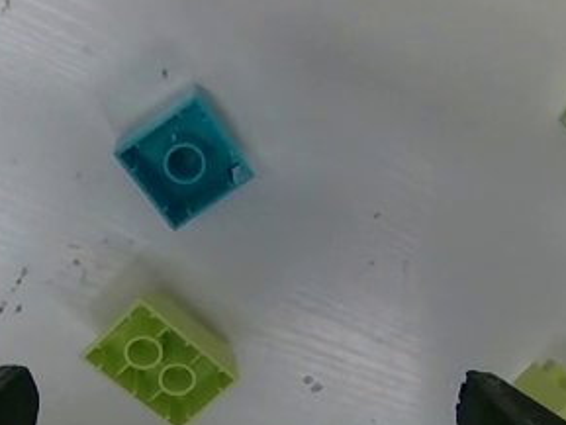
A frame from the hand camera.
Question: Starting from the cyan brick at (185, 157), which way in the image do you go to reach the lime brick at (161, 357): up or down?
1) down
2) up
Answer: 1) down

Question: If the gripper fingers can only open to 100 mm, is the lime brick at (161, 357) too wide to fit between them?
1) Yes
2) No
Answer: 2) No

